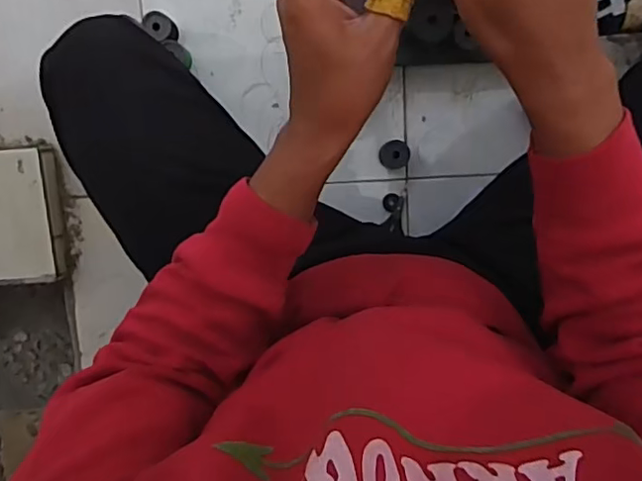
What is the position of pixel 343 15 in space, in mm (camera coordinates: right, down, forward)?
(14, -143, 371)

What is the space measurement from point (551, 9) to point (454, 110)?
0.61 metres

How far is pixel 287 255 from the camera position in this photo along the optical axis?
45.6 cm

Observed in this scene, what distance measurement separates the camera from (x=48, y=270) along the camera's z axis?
0.92m

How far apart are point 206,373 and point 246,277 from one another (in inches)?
3.11

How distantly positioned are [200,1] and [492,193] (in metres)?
0.55

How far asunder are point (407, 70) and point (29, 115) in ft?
1.98

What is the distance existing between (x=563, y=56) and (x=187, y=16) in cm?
70.9

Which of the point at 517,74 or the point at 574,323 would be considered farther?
the point at 574,323

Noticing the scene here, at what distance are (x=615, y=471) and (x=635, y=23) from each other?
506 mm

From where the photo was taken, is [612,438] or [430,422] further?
[430,422]

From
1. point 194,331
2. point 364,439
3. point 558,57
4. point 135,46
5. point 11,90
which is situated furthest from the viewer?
point 11,90

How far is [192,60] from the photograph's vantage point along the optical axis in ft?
3.04

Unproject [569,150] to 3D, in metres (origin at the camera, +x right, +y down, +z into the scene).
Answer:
(0.161, -0.058, 0.379)

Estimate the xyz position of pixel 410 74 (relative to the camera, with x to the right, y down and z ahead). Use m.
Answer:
(0.140, -0.259, 0.911)

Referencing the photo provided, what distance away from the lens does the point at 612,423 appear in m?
0.34

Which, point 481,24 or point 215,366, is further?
point 215,366

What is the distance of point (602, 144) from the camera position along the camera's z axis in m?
0.37

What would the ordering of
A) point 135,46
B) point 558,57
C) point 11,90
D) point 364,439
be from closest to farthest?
point 364,439 < point 558,57 < point 135,46 < point 11,90

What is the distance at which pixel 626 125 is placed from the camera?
37.8 centimetres

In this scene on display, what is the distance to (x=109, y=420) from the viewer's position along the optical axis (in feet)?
1.26

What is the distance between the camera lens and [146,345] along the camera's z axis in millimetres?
441

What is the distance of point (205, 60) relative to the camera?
0.92m
